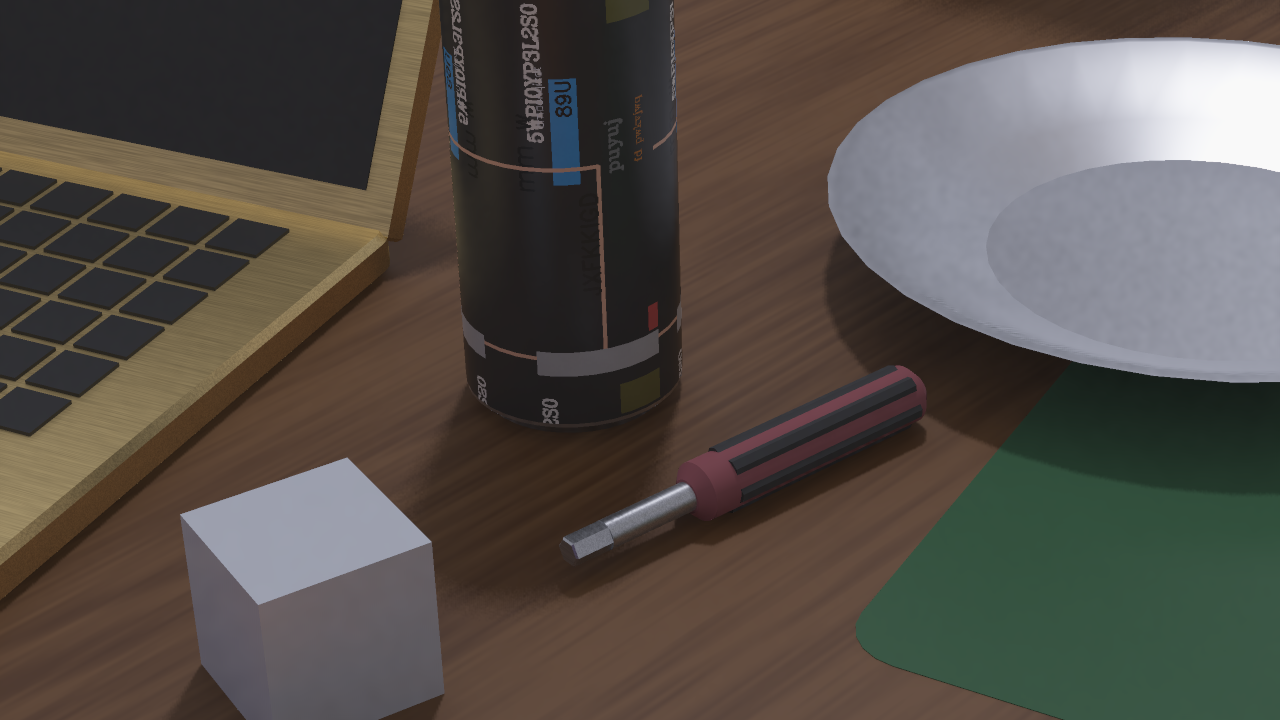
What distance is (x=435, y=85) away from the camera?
31.25 inches

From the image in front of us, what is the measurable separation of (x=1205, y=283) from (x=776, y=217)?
0.391 feet

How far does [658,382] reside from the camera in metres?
0.618

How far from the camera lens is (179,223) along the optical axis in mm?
690

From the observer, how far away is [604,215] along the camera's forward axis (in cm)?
58.6

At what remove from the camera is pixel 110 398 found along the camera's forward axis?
61.5 cm

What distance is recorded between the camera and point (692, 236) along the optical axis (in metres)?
0.703

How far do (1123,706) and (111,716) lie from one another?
8.10 inches

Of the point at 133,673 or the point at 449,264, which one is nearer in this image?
the point at 133,673

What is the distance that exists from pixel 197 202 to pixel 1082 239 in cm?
23.8

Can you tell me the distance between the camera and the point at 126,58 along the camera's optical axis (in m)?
0.718

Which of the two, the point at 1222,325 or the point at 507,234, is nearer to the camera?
the point at 507,234

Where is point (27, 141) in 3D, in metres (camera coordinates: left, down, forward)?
(0.173, -0.062, 0.731)

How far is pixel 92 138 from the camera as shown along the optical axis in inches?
28.43

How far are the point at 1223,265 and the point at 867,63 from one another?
0.165 metres

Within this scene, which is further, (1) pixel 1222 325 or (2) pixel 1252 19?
(2) pixel 1252 19

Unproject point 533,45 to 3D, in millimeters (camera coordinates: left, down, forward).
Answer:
(23, -68, 563)
